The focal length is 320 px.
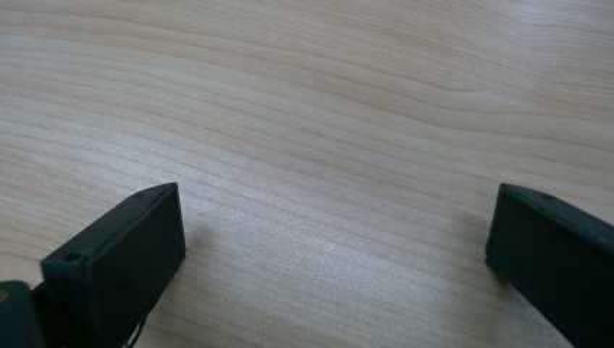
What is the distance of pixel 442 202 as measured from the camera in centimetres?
10.5

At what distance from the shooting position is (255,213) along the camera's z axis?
0.339 ft

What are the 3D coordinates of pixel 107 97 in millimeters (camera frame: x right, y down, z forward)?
(-79, -30, 125)

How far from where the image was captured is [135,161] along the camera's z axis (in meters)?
0.112

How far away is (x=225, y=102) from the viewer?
0.123 metres

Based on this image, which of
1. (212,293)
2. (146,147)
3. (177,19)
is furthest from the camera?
(177,19)

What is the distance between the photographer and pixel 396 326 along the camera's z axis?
89 millimetres

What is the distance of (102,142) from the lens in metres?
0.115

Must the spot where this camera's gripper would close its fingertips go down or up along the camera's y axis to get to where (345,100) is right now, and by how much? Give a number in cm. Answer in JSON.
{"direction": "up", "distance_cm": 3.5}

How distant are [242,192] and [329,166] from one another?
0.031 m

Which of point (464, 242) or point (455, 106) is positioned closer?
point (464, 242)

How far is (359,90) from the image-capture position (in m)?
0.126

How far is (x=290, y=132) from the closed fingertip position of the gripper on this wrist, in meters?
0.027

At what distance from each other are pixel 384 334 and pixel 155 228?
6.7 cm

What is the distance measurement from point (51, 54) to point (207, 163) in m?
0.092

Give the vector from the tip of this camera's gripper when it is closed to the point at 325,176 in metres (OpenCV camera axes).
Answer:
(-0.002, -0.006, -0.003)

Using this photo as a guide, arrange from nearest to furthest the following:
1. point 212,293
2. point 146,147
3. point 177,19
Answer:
point 212,293 → point 146,147 → point 177,19

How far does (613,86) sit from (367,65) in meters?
0.099

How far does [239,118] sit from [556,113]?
0.400 ft

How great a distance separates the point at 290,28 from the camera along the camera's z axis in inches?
5.58

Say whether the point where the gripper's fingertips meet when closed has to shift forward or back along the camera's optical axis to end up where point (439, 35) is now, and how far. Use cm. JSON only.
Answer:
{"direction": "forward", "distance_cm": 2.7}

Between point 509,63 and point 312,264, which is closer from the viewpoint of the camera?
point 312,264

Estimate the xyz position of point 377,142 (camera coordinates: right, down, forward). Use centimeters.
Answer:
(2.6, -1.1, 11.5)

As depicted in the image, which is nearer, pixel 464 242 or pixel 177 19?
pixel 464 242

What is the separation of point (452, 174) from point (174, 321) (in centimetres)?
10.0

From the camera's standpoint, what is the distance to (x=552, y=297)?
0.067 meters

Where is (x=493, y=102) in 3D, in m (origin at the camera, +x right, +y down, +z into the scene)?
(0.073, -0.028, 0.123)
